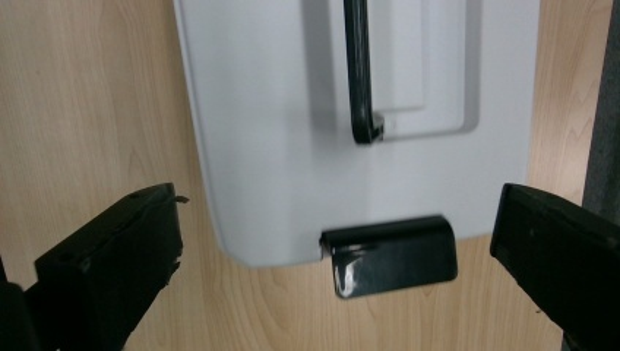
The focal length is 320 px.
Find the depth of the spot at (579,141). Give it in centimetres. 34.0 centimetres.
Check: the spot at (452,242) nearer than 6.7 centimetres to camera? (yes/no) No.
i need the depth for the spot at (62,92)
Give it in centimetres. 26.4 centimetres.
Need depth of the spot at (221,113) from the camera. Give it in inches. 5.8 inches.
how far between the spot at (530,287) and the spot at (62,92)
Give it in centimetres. 33.5 centimetres.
